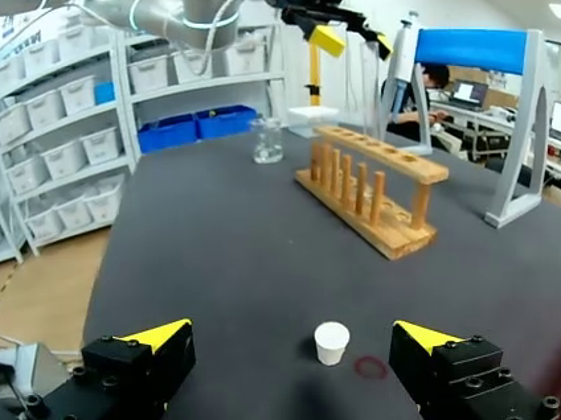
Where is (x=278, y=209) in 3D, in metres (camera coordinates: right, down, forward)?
(-0.003, -0.001, 0.371)

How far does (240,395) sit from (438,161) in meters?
0.551

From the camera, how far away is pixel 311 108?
76.7 cm

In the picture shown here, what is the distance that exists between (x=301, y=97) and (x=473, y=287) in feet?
8.427

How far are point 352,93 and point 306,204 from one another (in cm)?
265.1

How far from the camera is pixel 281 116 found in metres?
2.343

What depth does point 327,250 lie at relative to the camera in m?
0.280

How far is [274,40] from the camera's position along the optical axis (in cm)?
196.8

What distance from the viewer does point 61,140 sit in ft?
5.891

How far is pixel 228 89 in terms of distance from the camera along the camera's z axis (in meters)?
2.288

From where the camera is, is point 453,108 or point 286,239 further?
point 453,108

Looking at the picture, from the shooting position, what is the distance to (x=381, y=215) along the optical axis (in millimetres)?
306

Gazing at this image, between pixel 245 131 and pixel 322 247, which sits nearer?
pixel 322 247

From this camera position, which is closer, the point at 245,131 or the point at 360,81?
the point at 245,131

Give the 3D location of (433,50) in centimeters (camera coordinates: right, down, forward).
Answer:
(25.1, -27.4, 36.3)

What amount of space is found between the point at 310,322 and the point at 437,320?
0.102 metres

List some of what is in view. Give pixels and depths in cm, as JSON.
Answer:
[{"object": "stopper", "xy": [331, 341], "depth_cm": 15.3}]

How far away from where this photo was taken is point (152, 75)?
161.2 centimetres
